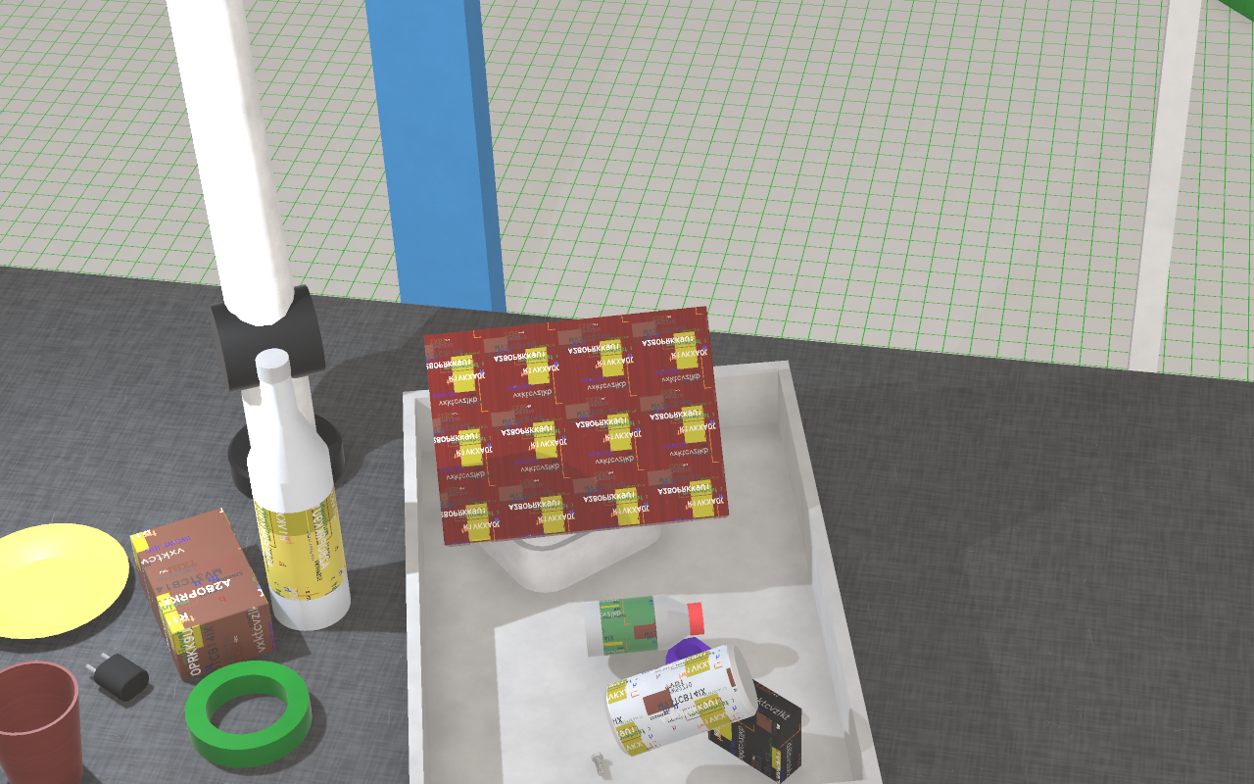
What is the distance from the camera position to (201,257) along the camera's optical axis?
4420 millimetres

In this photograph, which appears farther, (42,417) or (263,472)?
(42,417)

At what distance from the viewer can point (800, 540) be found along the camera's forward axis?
7.915ft

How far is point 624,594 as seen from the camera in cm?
236.1

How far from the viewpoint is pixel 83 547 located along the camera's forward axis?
243.5cm

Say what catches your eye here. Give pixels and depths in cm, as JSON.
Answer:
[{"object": "box", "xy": [203, 593], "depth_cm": 229.9}, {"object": "plug", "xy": [120, 676], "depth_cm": 226.8}]

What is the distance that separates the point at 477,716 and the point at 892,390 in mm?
631

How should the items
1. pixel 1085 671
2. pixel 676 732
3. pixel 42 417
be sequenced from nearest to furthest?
1. pixel 676 732
2. pixel 1085 671
3. pixel 42 417

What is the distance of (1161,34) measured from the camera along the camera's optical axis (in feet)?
16.10

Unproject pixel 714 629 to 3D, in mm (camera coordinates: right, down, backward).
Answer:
(83, 226, -2317)

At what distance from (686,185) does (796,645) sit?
2.33 m

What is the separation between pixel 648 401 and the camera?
2.32m

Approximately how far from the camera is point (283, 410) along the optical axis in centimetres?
220.5

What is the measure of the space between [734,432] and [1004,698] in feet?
1.50

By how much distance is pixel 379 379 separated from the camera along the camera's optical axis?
2.65 meters

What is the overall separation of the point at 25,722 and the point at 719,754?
0.63 meters

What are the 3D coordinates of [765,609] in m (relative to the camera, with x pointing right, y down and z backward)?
(0.133, 0.208, -2.337)

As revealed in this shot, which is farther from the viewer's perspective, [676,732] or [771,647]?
[771,647]
